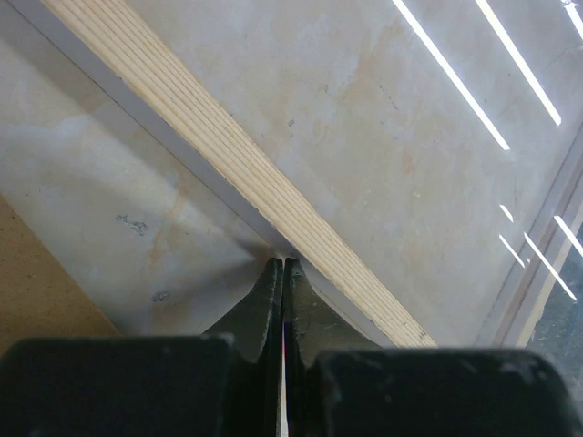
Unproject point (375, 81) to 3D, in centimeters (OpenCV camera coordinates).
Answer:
(3.6, -5.9, 17.1)

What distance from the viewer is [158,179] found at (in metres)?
0.120

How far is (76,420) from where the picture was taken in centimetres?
2.9

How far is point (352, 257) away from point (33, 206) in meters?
0.110

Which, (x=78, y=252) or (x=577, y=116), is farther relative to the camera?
(x=577, y=116)

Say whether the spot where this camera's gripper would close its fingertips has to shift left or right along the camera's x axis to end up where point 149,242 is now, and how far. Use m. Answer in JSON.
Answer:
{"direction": "left", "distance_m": 0.042}

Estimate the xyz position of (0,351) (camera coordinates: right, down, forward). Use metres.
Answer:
(-0.076, 0.035, 0.100)

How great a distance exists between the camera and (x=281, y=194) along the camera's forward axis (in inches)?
5.41

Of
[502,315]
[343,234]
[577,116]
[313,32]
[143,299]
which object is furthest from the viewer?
[577,116]

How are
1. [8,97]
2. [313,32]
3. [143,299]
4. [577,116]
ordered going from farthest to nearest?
[577,116] → [313,32] → [143,299] → [8,97]

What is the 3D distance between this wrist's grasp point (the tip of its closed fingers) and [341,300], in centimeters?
2.9

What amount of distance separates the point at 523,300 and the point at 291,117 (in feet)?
0.776

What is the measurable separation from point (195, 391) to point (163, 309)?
10.5 cm

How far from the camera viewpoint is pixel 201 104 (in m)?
0.118

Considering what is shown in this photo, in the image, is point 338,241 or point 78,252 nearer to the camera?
point 78,252

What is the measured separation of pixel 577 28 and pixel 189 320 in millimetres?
329

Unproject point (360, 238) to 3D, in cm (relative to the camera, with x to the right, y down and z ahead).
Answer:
(3.1, 0.9, 17.9)

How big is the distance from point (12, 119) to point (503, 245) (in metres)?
0.270

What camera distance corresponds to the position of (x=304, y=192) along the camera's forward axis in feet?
0.513

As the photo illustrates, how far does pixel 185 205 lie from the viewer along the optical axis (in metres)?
0.127

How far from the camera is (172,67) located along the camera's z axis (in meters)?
0.112

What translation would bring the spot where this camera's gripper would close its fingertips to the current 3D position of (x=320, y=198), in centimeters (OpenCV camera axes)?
(1.4, -2.7, 1.3)

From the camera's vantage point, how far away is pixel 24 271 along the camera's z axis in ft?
0.329

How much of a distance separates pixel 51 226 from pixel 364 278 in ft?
0.370

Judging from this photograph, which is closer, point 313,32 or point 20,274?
point 20,274

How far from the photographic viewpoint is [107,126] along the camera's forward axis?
10.9 cm

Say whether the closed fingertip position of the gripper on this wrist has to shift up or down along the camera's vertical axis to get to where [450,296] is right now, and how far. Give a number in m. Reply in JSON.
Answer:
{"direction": "down", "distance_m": 0.026}
